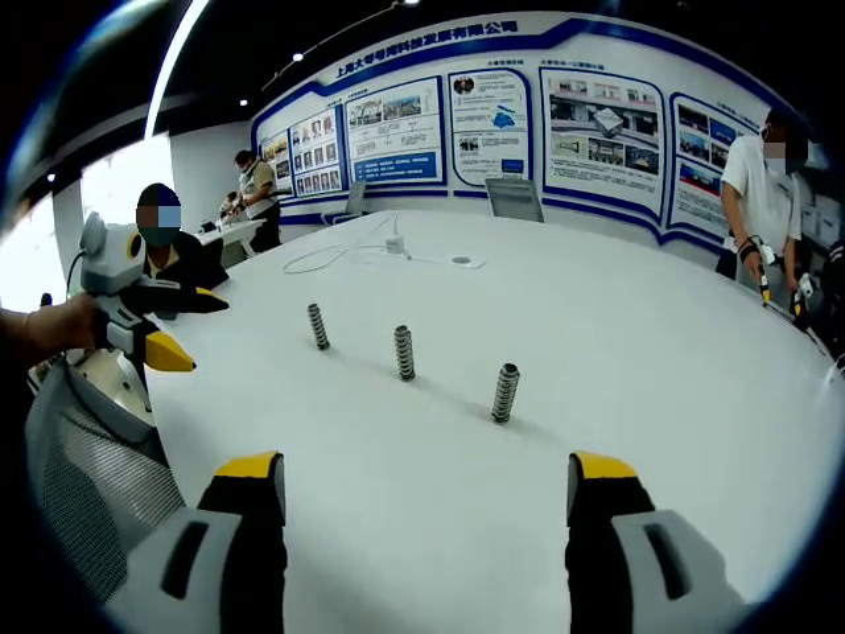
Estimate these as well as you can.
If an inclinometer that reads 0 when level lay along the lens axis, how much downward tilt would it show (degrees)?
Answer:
30 deg
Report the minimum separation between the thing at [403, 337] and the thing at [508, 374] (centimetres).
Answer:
8.6 centimetres
